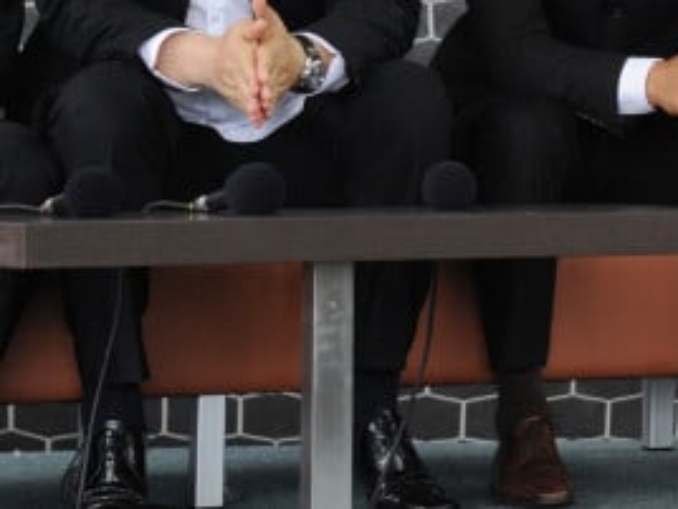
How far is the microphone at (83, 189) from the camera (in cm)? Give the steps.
Opposite edges: (43, 205), (122, 205)
Actual span across the view ~ 6.1 cm
Apparent span = 122 - 43 = 79 px
Focal length ~ 4600 px
Depth = focal length * actual span / apparent span = 4600 * 6.1 / 79 = 355.2 cm
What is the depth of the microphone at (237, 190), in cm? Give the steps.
Opposite edges: (193, 201), (285, 201)
Actual span across the view ~ 7.3 cm
Apparent span = 285 - 193 = 92 px
Depth = focal length * actual span / apparent span = 4600 * 7.3 / 92 = 365.0 cm
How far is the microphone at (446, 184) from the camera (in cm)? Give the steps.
Opposite edges: (421, 185), (477, 185)
Actual span across the view ~ 4.7 cm
Apparent span = 477 - 421 = 56 px
Depth = focal length * actual span / apparent span = 4600 * 4.7 / 56 = 386.1 cm
